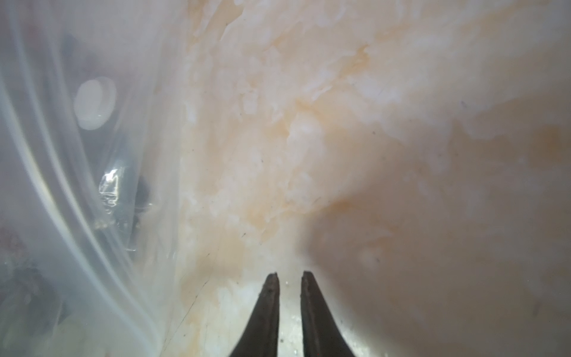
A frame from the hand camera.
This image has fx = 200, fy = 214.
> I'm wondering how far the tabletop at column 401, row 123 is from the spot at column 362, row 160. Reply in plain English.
In the real scene, the spot at column 362, row 160 and the tabletop at column 401, row 123 are separated by 0.024 m, point to point.
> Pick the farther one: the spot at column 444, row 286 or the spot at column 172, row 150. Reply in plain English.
Between the spot at column 172, row 150 and the spot at column 444, row 286, the one that lies farther from the camera is the spot at column 172, row 150.
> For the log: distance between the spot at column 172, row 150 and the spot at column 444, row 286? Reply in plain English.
The actual distance between the spot at column 172, row 150 and the spot at column 444, row 286 is close to 0.213 m.
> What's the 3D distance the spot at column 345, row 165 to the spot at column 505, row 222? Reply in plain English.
In the real scene, the spot at column 345, row 165 and the spot at column 505, row 222 are separated by 0.066 m, point to point.
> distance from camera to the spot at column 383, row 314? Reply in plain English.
The distance between the lens and the spot at column 383, row 314 is 0.095 m.
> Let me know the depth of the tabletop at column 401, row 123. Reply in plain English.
The distance between the lens and the tabletop at column 401, row 123 is 0.099 m.
